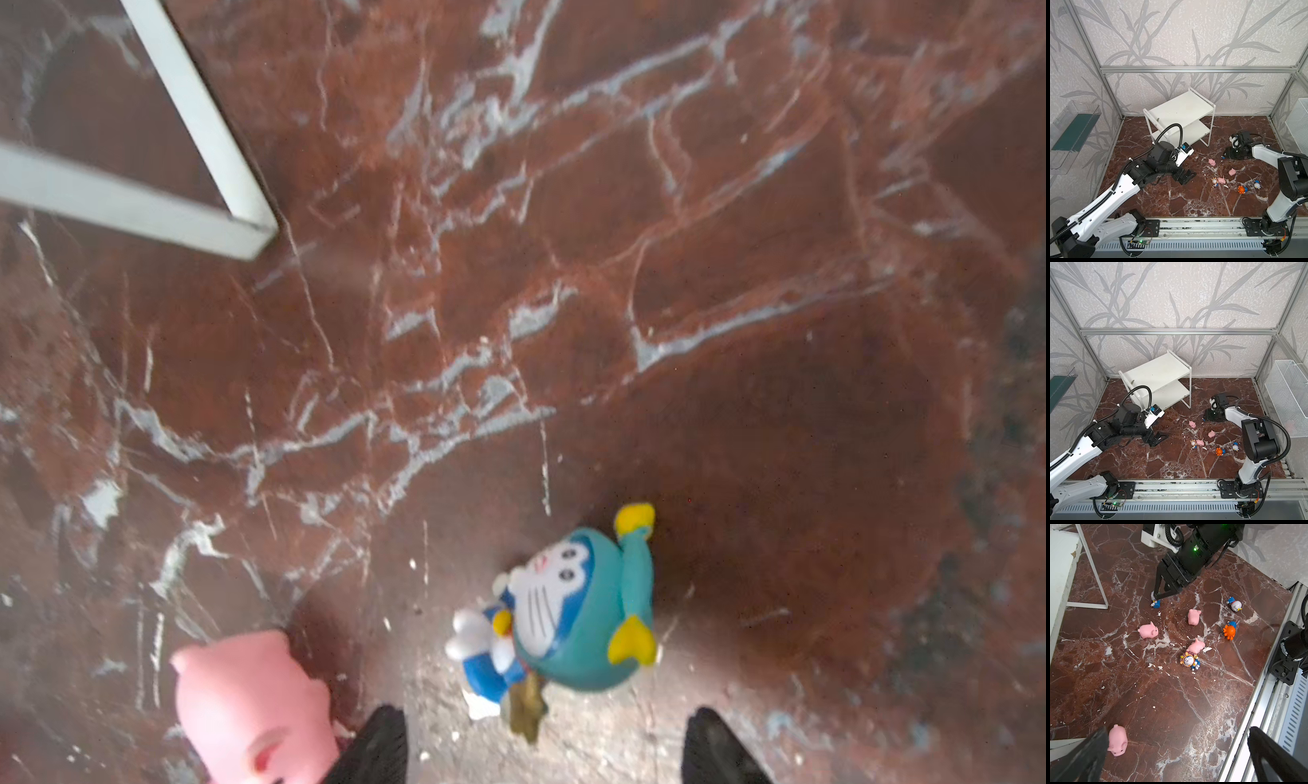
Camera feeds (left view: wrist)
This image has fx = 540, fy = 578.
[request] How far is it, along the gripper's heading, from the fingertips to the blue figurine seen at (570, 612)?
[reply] approximately 1.1 cm
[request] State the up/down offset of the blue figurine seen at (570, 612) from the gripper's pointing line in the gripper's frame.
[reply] up 1.5 cm
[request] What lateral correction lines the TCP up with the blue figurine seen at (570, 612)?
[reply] right 0.7 cm
